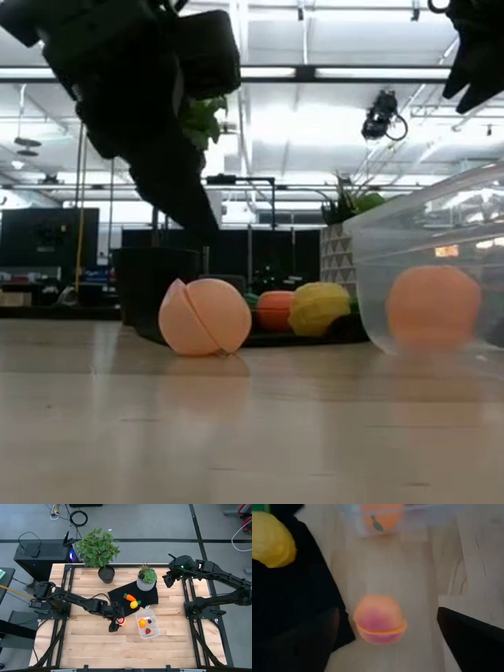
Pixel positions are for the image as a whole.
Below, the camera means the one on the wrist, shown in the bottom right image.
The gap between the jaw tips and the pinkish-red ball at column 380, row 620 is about 1.7 inches.
